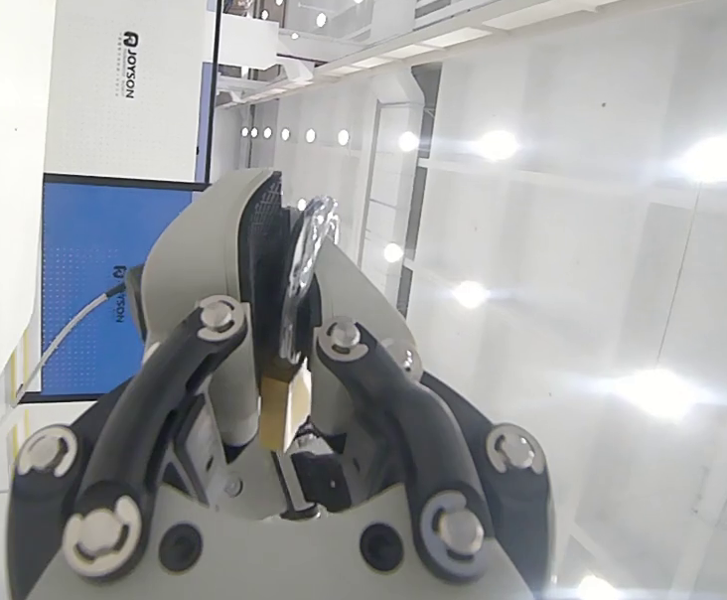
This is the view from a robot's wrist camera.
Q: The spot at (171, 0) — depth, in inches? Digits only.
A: 88.3
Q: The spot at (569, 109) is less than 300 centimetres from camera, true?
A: no
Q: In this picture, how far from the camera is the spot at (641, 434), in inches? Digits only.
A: 186.9
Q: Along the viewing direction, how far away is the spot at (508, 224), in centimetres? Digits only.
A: 506.2
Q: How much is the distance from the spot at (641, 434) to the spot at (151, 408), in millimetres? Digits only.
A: 5418
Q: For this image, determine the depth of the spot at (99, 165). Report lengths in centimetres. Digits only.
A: 245.5
